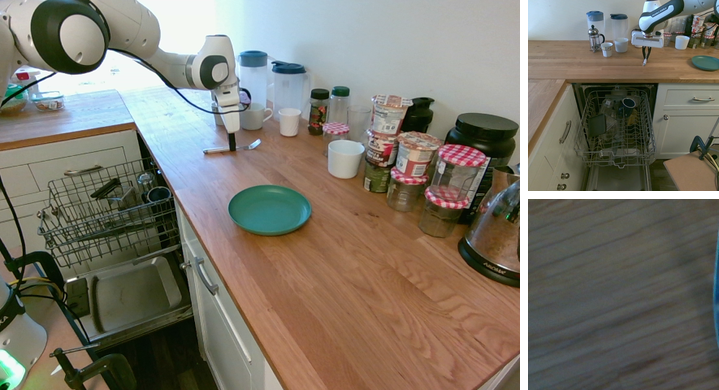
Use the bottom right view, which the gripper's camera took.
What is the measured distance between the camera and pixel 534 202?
0.546ft

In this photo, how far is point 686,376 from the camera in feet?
0.511

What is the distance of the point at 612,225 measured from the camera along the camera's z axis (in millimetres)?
163

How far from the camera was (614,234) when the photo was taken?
163mm

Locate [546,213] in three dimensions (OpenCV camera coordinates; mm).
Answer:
(-24, -25, 166)

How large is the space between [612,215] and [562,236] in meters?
0.017

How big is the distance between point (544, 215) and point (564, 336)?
38mm

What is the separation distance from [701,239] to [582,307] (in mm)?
42

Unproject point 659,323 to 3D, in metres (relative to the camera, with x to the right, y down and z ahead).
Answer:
(0.011, 0.009, 0.158)

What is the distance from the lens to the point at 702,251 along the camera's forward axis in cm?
16.0

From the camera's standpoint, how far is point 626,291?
16.1 cm

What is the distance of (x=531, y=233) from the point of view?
165 millimetres

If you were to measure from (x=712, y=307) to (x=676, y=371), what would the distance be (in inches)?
0.86

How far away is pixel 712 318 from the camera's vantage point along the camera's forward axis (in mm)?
157

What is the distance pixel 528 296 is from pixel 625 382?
0.129ft

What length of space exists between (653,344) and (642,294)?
0.015m

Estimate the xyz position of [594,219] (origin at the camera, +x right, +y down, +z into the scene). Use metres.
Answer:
(-0.009, -0.023, 0.164)

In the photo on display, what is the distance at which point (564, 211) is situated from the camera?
0.543 ft
